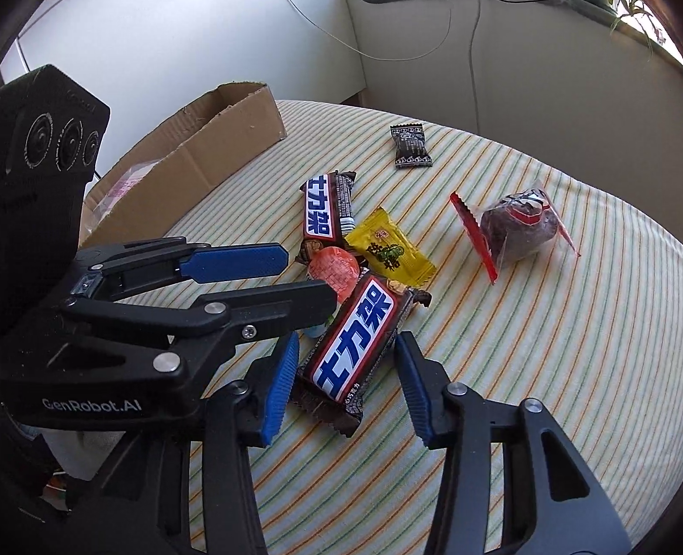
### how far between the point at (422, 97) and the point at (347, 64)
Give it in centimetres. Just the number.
20.0

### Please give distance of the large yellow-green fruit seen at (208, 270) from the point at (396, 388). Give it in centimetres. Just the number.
Large yellow-green fruit not visible.

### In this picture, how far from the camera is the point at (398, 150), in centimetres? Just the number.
19.2

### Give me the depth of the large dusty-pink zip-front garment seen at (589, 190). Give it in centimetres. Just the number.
Large dusty-pink zip-front garment not visible.

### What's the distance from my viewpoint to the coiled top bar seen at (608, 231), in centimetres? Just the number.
No coiled top bar in view.

